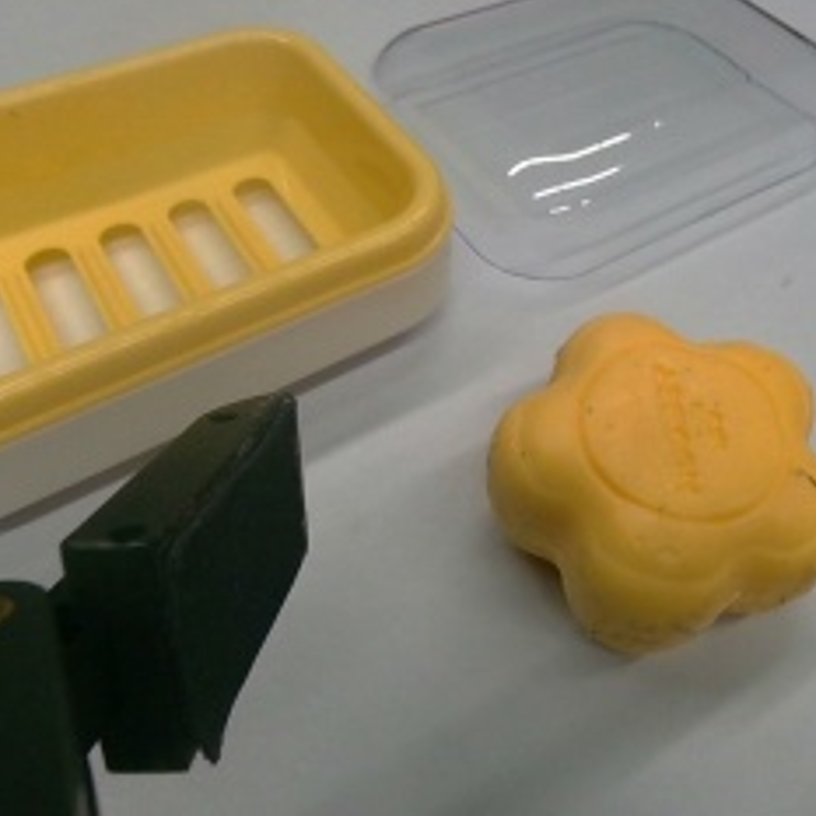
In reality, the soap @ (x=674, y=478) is 6.1 cm wide.
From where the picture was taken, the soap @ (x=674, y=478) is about 12.8 cm away.
